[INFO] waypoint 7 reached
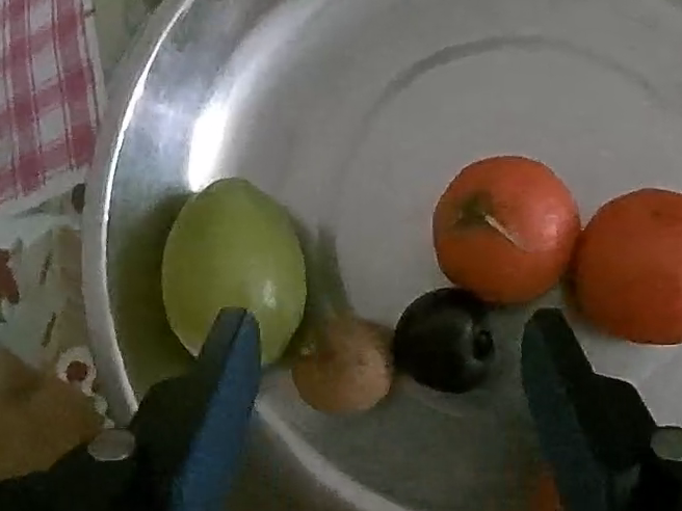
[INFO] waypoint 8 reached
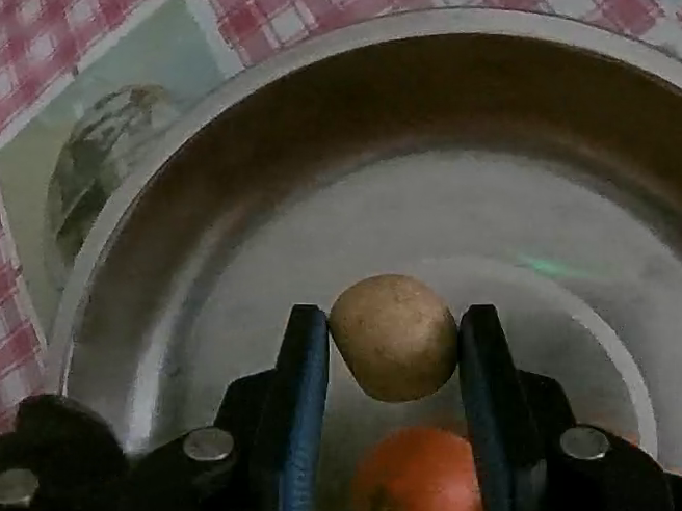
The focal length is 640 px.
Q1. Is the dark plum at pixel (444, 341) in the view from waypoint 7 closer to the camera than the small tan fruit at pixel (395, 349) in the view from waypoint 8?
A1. No

